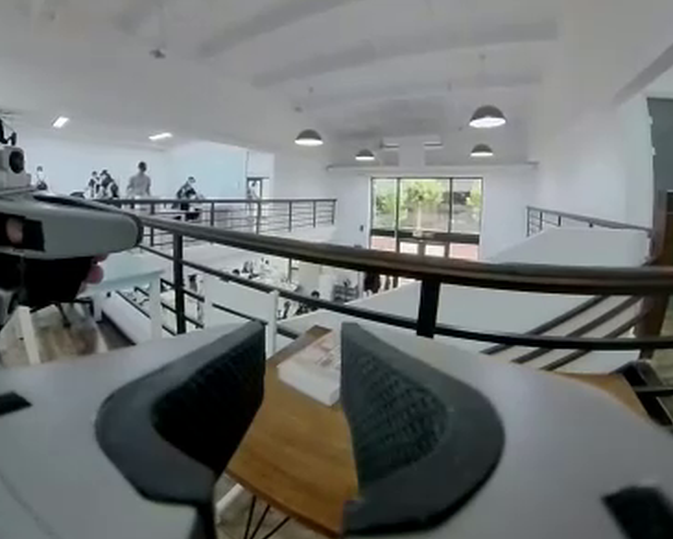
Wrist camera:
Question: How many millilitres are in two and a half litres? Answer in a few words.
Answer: 2,500 millilitres

Question: How much farther from the viewer is pixel (332, 229) than pixel (448, 335)? Answer in feet. Just the number.
Answer: 19.2

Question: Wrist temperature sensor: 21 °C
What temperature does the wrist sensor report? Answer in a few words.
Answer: 21 °C

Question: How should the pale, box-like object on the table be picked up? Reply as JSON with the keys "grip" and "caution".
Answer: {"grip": "close the fingers gently on two opposite sides", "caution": "lift slowly and avoid squeezing hard enough to dent it"}

Question: Can you measure the dark railing at (485, 270) to pixel (225, 294)? Answer in feet. Just the number.
Answer: 3.2

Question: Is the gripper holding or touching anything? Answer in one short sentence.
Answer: The gripper's fingers are open and don't appear to be holding anything.

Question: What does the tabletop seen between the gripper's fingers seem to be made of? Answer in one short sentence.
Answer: It seems to be made of wood.

